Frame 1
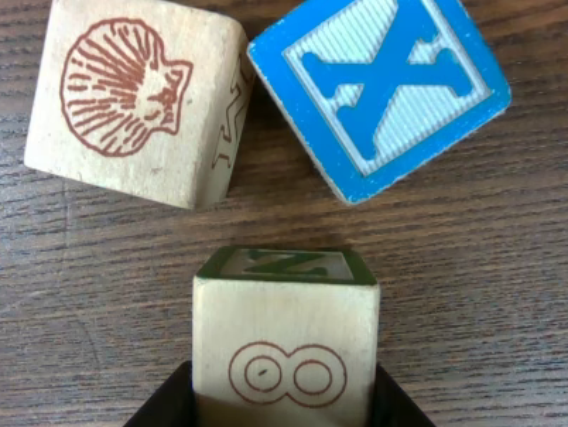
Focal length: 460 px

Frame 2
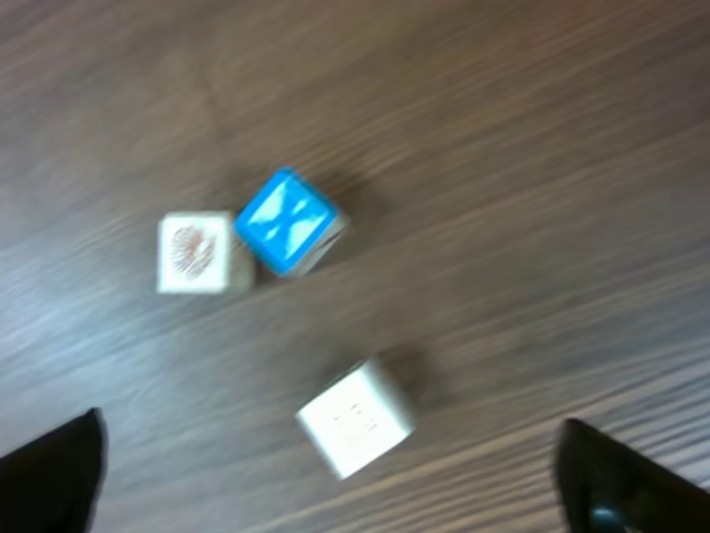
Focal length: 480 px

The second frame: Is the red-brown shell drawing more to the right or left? left
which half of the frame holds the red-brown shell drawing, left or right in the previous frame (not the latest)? left
